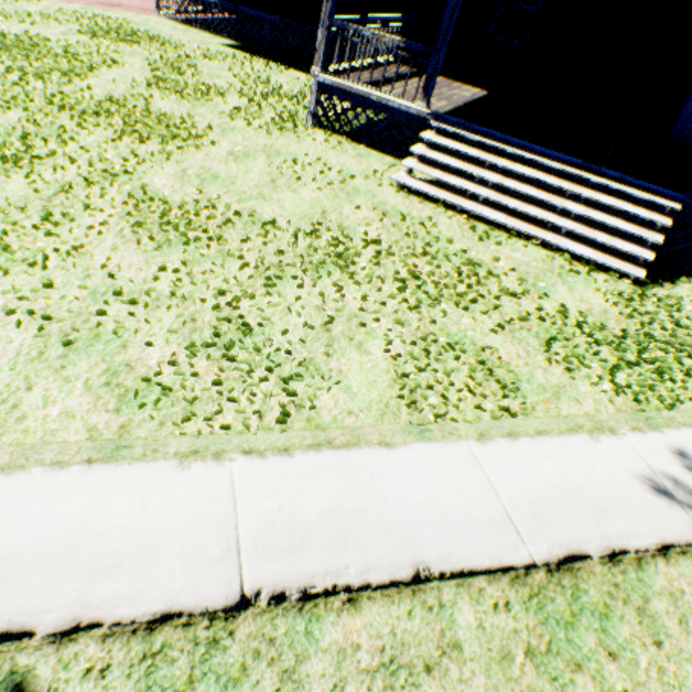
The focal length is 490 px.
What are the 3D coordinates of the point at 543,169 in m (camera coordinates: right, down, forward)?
(3.64, -3.30, 9.58)

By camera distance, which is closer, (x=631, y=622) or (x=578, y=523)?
(x=631, y=622)

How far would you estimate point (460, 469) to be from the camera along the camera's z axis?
14.5 ft

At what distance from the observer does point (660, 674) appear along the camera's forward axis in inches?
137

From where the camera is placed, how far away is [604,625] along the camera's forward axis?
3.64 meters

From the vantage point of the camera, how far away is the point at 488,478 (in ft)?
14.5

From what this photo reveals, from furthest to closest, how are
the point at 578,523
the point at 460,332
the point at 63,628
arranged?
1. the point at 460,332
2. the point at 578,523
3. the point at 63,628

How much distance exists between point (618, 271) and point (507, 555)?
626 cm

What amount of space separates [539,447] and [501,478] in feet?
2.12

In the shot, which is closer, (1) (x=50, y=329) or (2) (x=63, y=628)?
(2) (x=63, y=628)

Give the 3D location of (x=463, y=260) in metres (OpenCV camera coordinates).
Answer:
(1.75, -1.31, 7.70)

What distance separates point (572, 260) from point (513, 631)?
6.63m

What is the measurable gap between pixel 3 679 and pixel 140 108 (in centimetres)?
1037

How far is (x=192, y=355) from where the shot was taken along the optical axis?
473 cm

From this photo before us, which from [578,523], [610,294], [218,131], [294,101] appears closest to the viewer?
[578,523]

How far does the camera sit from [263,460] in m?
3.98

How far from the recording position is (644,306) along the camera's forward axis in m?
7.75

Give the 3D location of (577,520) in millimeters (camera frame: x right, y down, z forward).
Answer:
(1919, 1474, 4301)

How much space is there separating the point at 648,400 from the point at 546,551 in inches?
112

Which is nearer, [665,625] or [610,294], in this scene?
[665,625]

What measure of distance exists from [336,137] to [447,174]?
3007mm

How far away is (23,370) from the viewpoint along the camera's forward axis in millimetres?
4178

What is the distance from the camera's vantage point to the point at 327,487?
394cm
